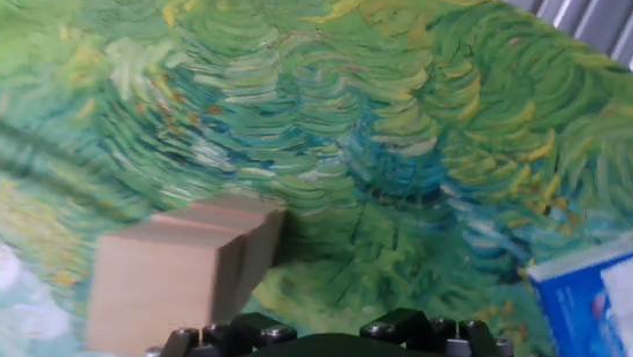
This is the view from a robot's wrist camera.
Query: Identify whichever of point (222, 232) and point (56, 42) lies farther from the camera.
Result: Between point (222, 232) and point (56, 42), the more distant from the lens is point (56, 42).
